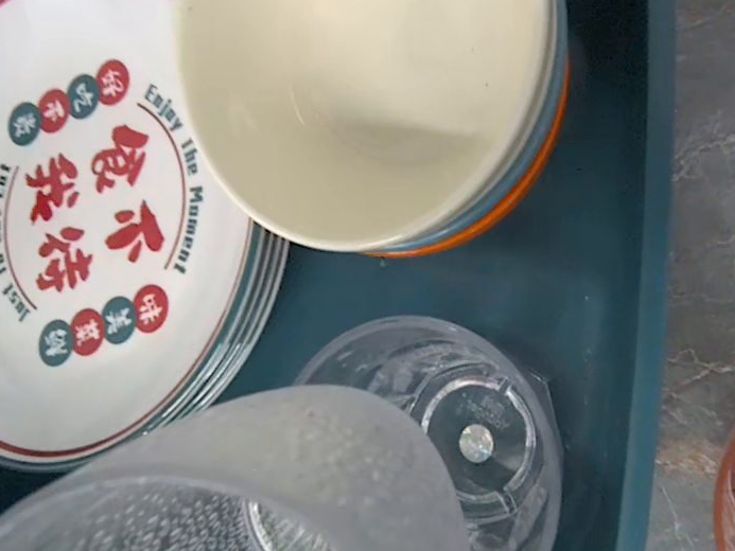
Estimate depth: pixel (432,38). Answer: about 236 millimeters
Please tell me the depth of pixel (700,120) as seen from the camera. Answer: about 255 millimeters
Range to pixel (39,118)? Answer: about 339 millimeters
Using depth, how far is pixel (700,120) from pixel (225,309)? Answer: about 190 millimeters
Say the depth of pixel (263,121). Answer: about 231 millimeters
